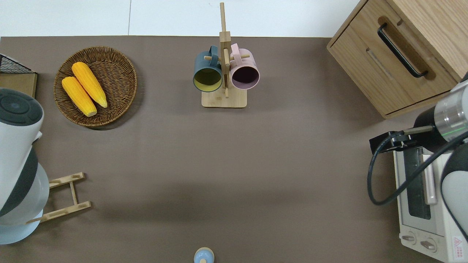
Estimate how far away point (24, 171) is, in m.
0.356
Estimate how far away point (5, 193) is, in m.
0.330
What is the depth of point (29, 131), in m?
0.355
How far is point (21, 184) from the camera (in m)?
0.347
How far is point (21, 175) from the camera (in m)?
0.350
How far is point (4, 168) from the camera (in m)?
0.332
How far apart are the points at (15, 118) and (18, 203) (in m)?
0.118
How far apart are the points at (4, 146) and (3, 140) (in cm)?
0.8
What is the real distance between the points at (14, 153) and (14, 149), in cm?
0.5
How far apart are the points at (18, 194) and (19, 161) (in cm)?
4.5
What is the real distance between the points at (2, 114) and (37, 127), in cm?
4.3
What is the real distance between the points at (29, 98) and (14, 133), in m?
0.061
